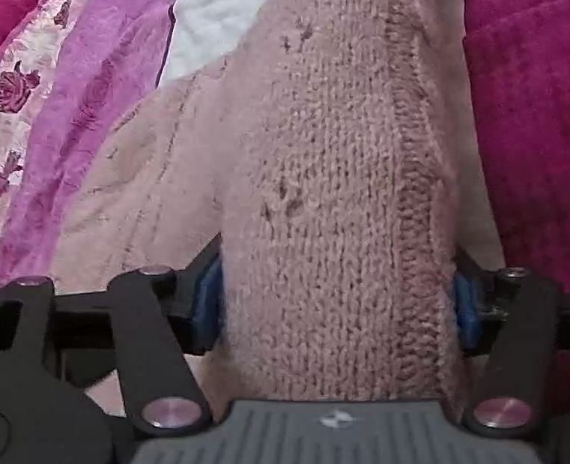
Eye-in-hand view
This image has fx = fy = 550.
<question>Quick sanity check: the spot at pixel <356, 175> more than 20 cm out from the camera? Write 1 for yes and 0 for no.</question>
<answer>0</answer>
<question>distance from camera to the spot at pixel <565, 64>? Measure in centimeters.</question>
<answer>14.9 cm</answer>
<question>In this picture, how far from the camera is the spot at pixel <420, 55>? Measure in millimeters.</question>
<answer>127 mm</answer>
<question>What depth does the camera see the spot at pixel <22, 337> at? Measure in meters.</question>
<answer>0.075 m</answer>
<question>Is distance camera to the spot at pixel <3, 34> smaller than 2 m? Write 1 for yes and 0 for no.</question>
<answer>1</answer>
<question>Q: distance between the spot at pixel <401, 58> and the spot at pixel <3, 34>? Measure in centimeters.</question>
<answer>115.9 cm</answer>
